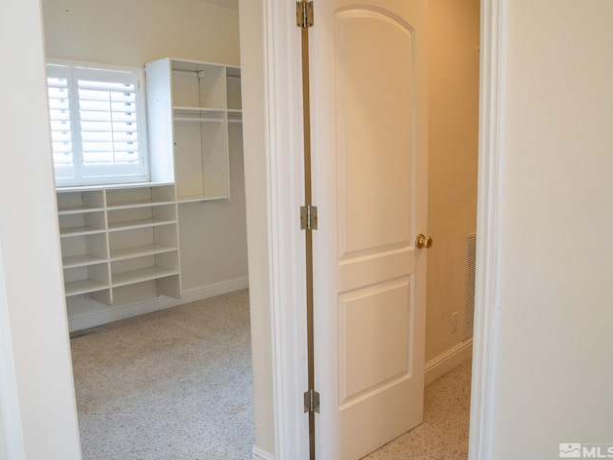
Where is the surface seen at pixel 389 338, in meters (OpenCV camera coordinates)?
(0.38, 0.50, 2.36)

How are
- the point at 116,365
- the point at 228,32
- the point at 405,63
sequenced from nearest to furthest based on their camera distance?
the point at 405,63
the point at 116,365
the point at 228,32

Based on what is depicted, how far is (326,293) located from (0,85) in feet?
4.42

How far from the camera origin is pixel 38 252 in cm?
119

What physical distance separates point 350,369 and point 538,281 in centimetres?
114

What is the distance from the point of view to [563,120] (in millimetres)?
1170

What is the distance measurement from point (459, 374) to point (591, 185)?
2.31m

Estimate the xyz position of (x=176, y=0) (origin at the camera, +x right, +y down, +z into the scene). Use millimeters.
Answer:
(-1154, -2043, 4566)

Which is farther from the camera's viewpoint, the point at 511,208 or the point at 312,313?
the point at 312,313

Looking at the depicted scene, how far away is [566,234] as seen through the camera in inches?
46.8

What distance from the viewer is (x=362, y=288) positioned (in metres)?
2.22

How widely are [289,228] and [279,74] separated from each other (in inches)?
23.0

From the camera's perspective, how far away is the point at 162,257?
4.44m

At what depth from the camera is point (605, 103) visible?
1103 millimetres

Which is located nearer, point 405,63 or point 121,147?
point 405,63

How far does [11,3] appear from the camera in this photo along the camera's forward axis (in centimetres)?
111

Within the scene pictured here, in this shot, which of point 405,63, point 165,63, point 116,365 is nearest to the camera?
point 405,63

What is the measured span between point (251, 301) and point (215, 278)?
9.97 feet

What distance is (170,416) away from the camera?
2.76 meters

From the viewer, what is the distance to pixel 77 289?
3.78 meters

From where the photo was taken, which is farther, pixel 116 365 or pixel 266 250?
pixel 116 365

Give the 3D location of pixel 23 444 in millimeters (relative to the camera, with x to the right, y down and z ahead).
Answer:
(-663, 505, 1205)

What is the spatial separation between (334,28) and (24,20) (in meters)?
1.19
